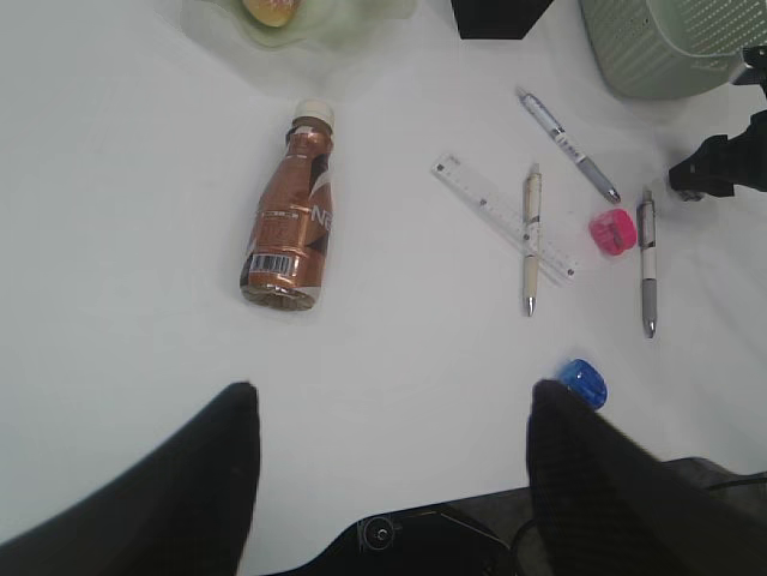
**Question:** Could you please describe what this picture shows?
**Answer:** A white surface seen from above holds a brown bottle, three pens, a clear ruler, small pink and blue items, a pale green basket and part of a plastic bag, with dark gripper parts at the edges.

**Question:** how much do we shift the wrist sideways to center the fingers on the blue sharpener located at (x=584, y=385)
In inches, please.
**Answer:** Right 6.4 in.

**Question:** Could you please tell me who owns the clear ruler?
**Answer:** Sorry, I can't tell from the photo.

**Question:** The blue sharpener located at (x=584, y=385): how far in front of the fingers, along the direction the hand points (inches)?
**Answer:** 12.8 in.

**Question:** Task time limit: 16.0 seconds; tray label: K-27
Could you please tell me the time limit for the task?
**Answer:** 16.0 seconds

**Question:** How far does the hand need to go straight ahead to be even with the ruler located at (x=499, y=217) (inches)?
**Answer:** 16.1 in.

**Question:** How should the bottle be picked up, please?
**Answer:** Please grip it gently around its body, without squeezing hard.

